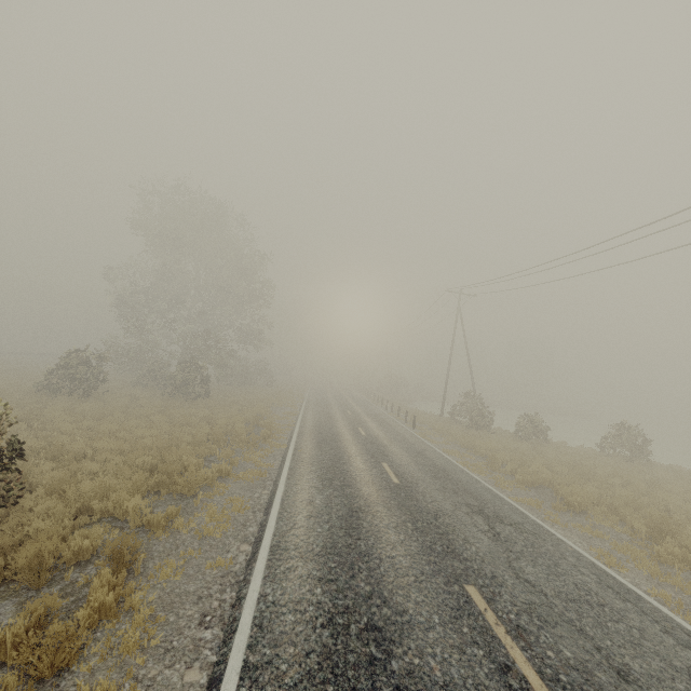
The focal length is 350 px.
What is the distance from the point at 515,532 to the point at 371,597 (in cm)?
494

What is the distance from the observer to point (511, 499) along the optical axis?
11633mm

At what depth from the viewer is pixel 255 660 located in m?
4.18

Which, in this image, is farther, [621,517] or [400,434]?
[400,434]

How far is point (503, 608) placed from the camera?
552cm

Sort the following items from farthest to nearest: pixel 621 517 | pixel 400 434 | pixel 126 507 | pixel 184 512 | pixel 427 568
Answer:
pixel 400 434 > pixel 621 517 > pixel 184 512 > pixel 126 507 > pixel 427 568

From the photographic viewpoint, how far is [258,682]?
3887mm

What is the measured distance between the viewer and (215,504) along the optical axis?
341 inches

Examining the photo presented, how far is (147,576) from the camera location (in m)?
5.73

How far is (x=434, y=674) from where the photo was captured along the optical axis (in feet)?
13.6

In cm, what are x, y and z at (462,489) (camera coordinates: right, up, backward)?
(387, -477, -1142)

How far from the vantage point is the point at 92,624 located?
15.0ft

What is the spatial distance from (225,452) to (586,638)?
10.6 m

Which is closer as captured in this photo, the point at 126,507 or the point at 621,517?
the point at 126,507

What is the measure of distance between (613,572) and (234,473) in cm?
1001

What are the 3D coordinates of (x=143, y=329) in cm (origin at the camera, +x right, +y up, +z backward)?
(-1641, 127, -2800)

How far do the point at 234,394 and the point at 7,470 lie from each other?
22.8 m

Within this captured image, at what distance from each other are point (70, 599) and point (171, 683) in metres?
2.29

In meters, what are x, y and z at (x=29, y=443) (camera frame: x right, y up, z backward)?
(-9.78, -3.02, -10.70)

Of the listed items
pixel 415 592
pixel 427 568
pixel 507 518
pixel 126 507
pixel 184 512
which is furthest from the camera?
pixel 507 518

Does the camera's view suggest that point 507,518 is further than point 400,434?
No

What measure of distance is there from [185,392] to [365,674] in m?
24.1

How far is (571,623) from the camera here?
537cm
